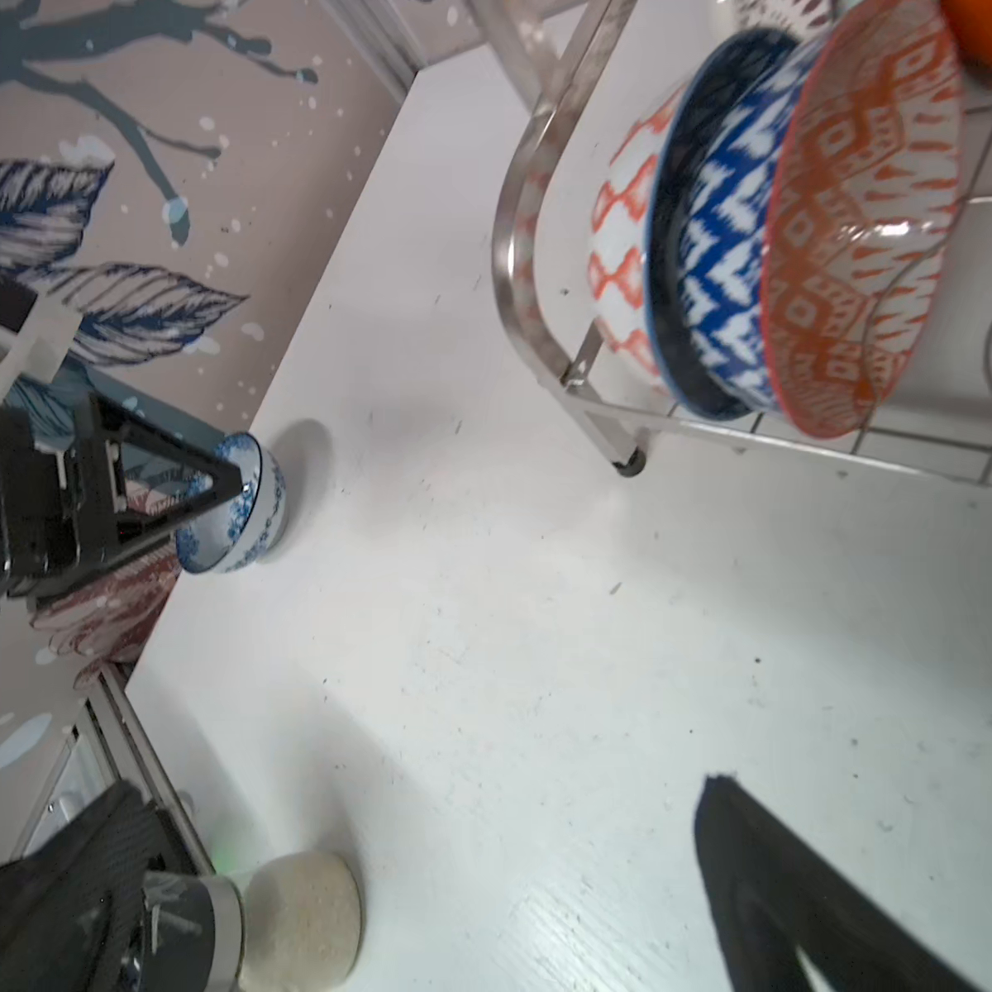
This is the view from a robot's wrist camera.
Judging by the picture, is the blue patterned bowl at (x=712, y=250) right of the gripper or left of it?
right
Seen in this image, does the gripper lie right or left of the red-orange patterned bowl at (x=860, y=225)?
left
fingertips short of the red-orange patterned bowl at (x=860, y=225) after moving the gripper 7 cm forward?
yep
